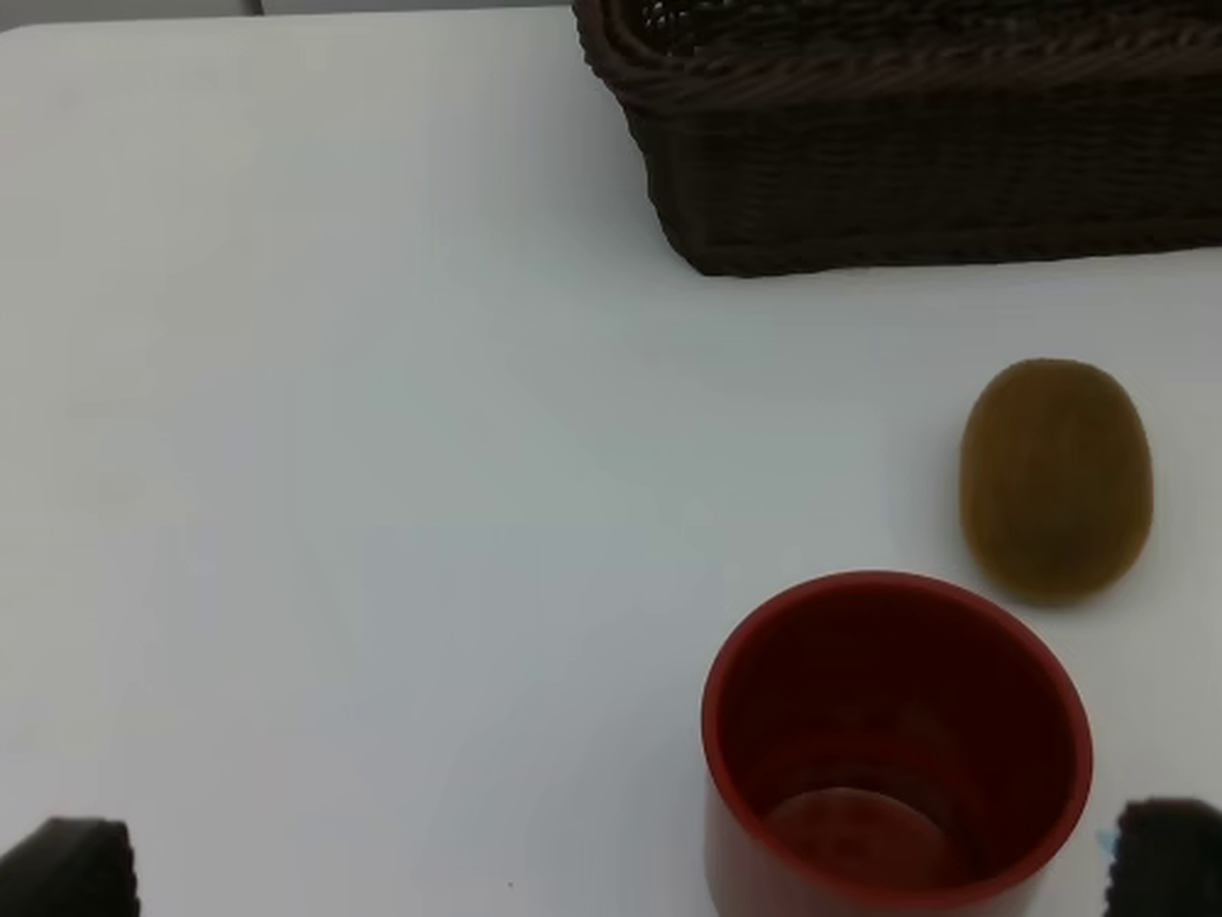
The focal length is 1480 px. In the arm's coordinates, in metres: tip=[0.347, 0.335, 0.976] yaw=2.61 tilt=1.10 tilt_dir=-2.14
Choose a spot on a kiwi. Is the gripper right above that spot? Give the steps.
Kiwi: pixel (1054, 475)
Going straight down, the gripper lands: below the image
Error right in the image ≈ 0.153 m
Error up in the image ≈ 0.228 m
Image right, in the arm's axes = (cos(yaw), sin(yaw)) = (cos(2.61), sin(2.61)) = (-0.862, 0.507)
Image up, in the arm's axes = (-sin(yaw), cos(yaw)) = (-0.507, -0.862)
Move = error right * image right + error up * image up = 0.153 * (-0.862, 0.507) + 0.228 * (-0.507, -0.862) = (-0.247, -0.119) m
New position = tip + move = (0.347, 0.335) + (-0.247, -0.119) = (0.100, 0.216) m
Distance to move = sqrt((-0.247)^2 + (-0.119)^2) = 0.274 m
Lined up (within 0.02 m)? 0.274 >= 0.02, so no
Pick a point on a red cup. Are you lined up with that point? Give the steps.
Red cup: pixel (898, 793)
Going straight down, the gripper lands: below the image
Error right in the image ≈ 0.098 m
Error up in the image ≈ 0.137 m
Image right, in the arm's axes = (cos(yaw), sin(yaw)) = (cos(2.61), sin(2.61)) = (-0.862, 0.507)
Image up, in the arm's axes = (-sin(yaw), cos(yaw)) = (-0.507, -0.862)
Move = error right * image right + error up * image up = 0.098 * (-0.862, 0.507) + 0.137 * (-0.507, -0.862) = (-0.154, -0.068) m
New position = tip + move = (0.347, 0.335) + (-0.154, -0.068) = (0.193, 0.267) m
Distance to move = sqrt((-0.154)^2 + (-0.068)^2) = 0.168 m
Lined up (within 0.02 m)? 0.168 >= 0.02, so no
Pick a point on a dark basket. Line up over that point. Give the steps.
Dark basket: pixel (959, 145)
Going straight down, the gripper lands: below the image
Error right in the image ≈ 0.135 m
Error up in the image ≈ 0.343 m
Image right, in the arm's axes = (cos(yaw), sin(yaw)) = (cos(2.61), sin(2.61)) = (-0.862, 0.507)
Image up, in the arm's axes = (-sin(yaw), cos(yaw)) = (-0.507, -0.862)
Move = error right * image right + error up * image up = 0.135 * (-0.862, 0.507) + 0.343 * (-0.507, -0.862) = (-0.290, -0.227) m
New position = tip + move = (0.347, 0.335) + (-0.290, -0.227) = (0.057, 0.108) m
Distance to move = sqrt((-0.290)^2 + (-0.227)^2) = 0.368 m
Lined up before moving (within 0.02 m)? 0.368 >= 0.02, so no
